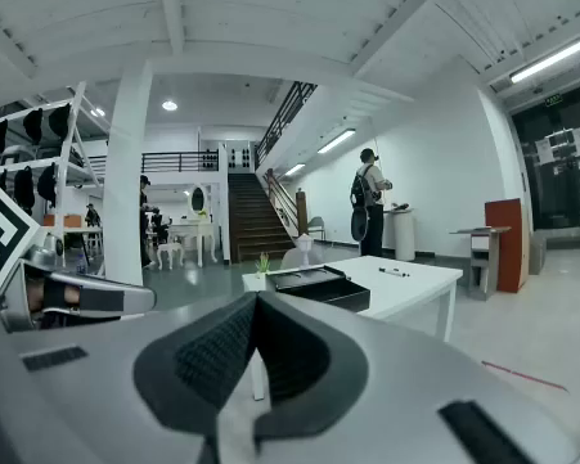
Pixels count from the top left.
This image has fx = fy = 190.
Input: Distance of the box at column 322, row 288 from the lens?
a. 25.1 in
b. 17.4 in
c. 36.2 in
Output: a
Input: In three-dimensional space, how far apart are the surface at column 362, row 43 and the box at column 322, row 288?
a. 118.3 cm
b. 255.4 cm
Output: b
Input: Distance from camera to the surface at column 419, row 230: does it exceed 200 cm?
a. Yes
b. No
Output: a
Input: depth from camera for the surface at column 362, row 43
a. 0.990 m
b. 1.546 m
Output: b
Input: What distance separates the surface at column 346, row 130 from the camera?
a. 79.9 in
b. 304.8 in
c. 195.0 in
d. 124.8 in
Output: d
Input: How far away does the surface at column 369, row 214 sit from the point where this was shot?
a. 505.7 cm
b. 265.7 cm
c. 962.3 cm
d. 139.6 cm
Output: b
